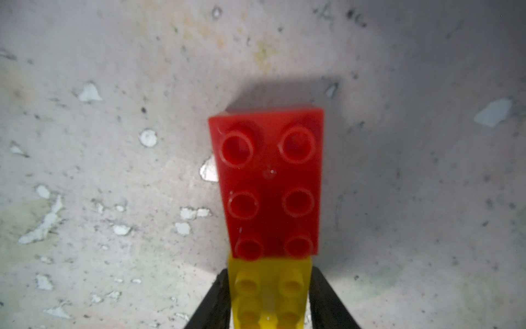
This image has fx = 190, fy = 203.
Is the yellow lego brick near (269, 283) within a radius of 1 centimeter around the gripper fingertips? no
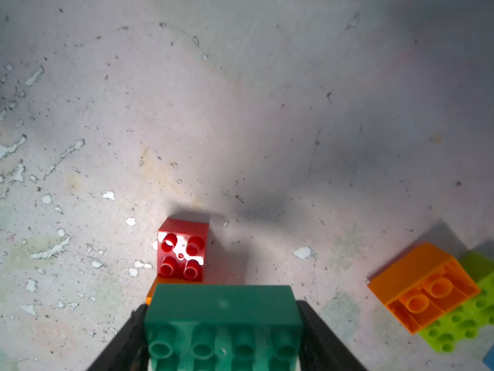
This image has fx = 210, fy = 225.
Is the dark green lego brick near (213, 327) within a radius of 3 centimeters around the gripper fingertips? yes
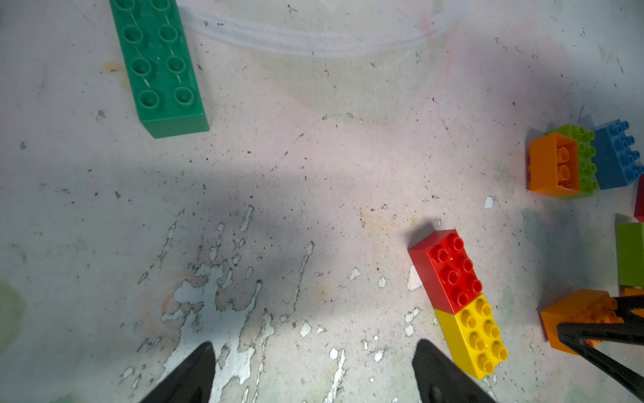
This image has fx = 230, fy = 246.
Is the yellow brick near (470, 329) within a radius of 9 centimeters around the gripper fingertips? no
